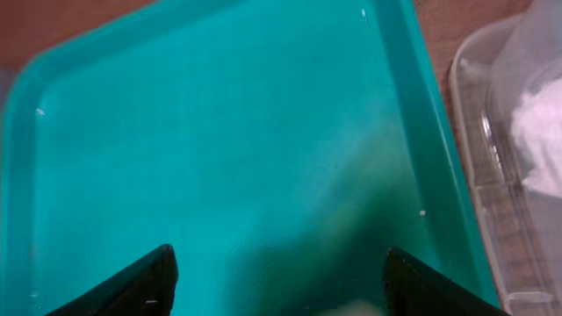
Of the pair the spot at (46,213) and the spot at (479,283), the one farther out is the spot at (46,213).
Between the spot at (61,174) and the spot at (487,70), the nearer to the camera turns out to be the spot at (487,70).
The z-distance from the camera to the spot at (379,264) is 140 millimeters.
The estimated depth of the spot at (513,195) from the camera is 122 millimeters.
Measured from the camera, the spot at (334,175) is 153 millimeters away.
